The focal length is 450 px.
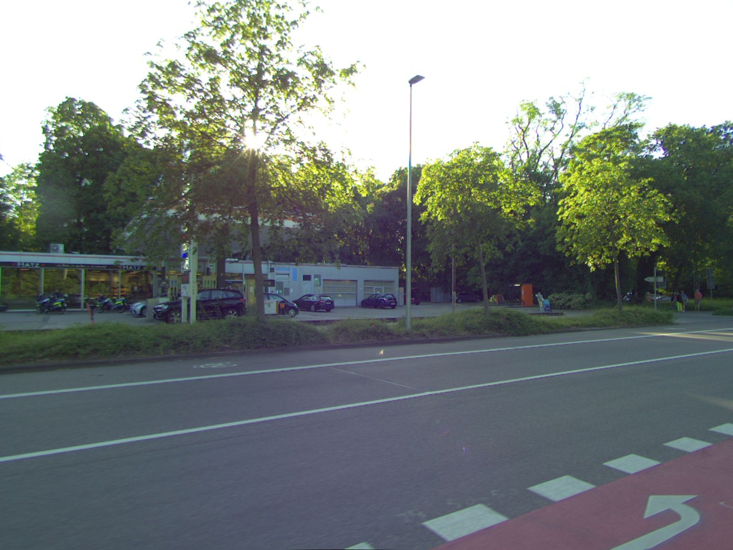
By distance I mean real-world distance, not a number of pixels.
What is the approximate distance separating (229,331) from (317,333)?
8.29 feet

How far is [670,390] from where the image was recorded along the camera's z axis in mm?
6739

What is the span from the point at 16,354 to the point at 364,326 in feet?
29.6

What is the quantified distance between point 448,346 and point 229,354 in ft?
18.8

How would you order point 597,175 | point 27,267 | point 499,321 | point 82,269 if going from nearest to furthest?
point 499,321, point 597,175, point 27,267, point 82,269

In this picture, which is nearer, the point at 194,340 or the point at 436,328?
the point at 194,340

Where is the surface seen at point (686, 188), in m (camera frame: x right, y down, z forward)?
(24.94, -6.52, 36.56)

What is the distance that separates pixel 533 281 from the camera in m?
48.4

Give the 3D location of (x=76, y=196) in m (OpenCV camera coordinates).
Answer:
(-29.82, -7.77, 45.00)

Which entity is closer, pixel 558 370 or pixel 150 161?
pixel 558 370

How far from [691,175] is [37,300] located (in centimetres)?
5040

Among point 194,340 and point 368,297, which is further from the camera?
point 368,297

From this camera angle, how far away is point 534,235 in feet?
153

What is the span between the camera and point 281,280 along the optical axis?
139 ft

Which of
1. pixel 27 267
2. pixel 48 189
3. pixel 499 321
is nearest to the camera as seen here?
pixel 499 321

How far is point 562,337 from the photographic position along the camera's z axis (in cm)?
1448

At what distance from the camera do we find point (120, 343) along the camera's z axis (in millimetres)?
10430

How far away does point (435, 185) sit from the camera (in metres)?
17.6

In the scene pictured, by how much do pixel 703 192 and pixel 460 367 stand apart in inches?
1555

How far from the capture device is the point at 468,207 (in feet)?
54.7

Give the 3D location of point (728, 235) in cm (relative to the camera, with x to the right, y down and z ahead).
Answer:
(2598, -275, 3377)

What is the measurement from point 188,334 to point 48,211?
42.3 m

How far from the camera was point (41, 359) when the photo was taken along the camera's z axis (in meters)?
9.25
